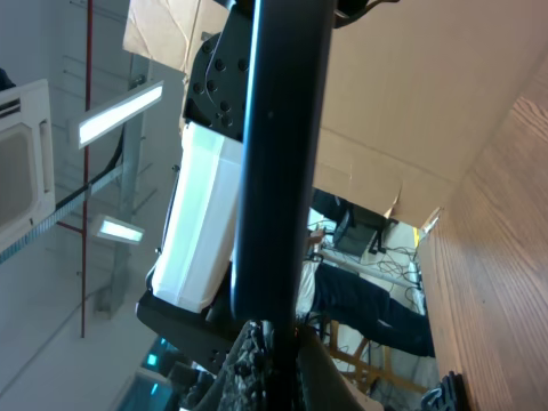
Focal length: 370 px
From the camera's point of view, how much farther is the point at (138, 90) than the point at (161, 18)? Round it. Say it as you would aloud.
Two hundred sixty-three centimetres.
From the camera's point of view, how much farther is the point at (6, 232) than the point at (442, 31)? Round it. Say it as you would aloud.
Two hundred three centimetres.
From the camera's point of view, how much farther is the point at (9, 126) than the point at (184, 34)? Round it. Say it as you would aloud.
One hundred fifty-five centimetres.
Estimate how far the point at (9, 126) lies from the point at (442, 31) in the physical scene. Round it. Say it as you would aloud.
Two hundred sixty-five centimetres.
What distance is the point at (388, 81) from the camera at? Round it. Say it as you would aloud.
Seventy-nine centimetres.
